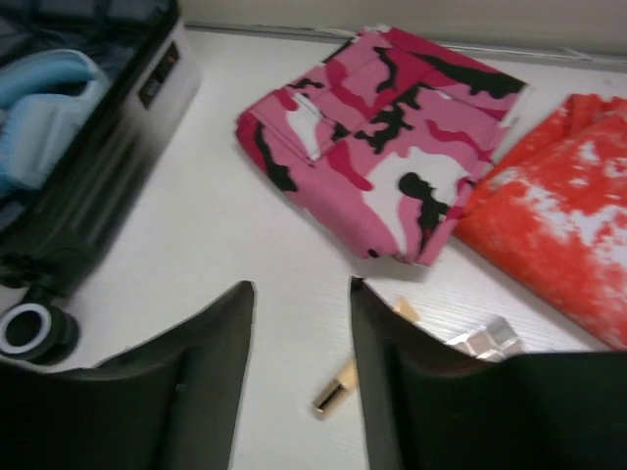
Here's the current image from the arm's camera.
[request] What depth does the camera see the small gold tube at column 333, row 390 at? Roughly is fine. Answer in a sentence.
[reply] The camera's distance to the small gold tube at column 333, row 390 comes out to 329 millimetres.
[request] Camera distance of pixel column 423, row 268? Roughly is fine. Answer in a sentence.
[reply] Pixel column 423, row 268 lies at roughly 388 millimetres from the camera.
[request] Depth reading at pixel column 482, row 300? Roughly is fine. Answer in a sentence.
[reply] In camera coordinates, pixel column 482, row 300 has a depth of 369 millimetres.
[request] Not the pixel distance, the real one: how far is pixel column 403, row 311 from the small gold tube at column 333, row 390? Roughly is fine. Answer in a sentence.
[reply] The real-world distance between pixel column 403, row 311 and the small gold tube at column 333, row 390 is approximately 97 millimetres.
